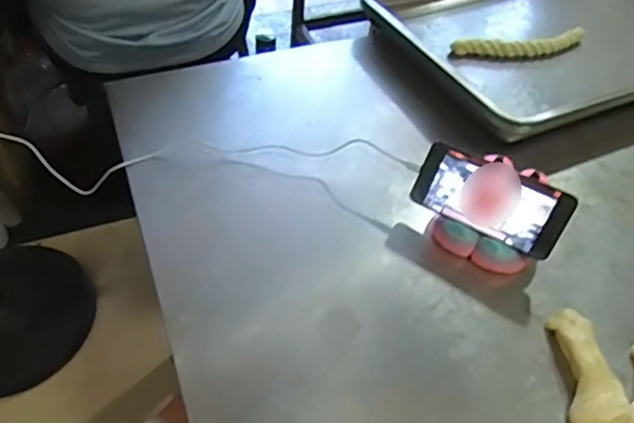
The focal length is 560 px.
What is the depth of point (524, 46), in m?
0.894
